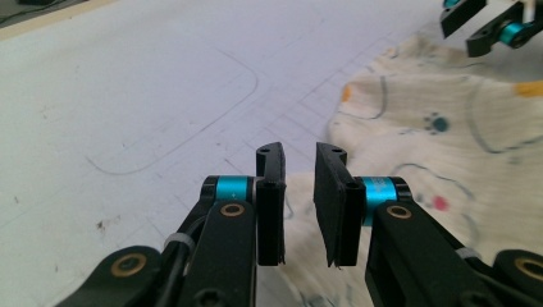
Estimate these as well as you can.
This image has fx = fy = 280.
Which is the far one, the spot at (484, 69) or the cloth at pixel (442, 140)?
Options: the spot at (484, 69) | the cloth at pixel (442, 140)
the spot at (484, 69)
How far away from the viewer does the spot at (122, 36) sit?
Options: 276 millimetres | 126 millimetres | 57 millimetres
276 millimetres
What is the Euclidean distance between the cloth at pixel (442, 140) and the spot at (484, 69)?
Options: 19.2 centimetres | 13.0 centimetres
13.0 centimetres
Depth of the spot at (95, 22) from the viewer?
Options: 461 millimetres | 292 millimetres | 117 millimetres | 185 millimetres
292 millimetres
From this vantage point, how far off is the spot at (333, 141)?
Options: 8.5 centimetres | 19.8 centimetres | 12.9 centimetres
19.8 centimetres
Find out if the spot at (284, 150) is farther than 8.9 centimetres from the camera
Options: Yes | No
Yes
